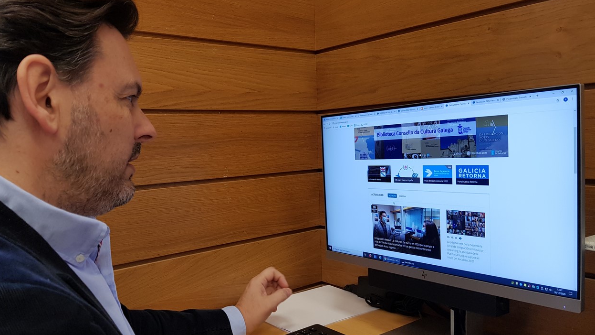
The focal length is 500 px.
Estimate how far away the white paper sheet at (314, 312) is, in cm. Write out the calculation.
Opposite edges: (266, 322), (358, 297)
Actual size ≈ 23.5 cm
Size in the image = √((358 − 266)² + (322 − 297)²) = 95 px
Distance from the camera = focal length × actual size ÷ size in the image = 500 × 23.5 ÷ 95 = 123.7 cm
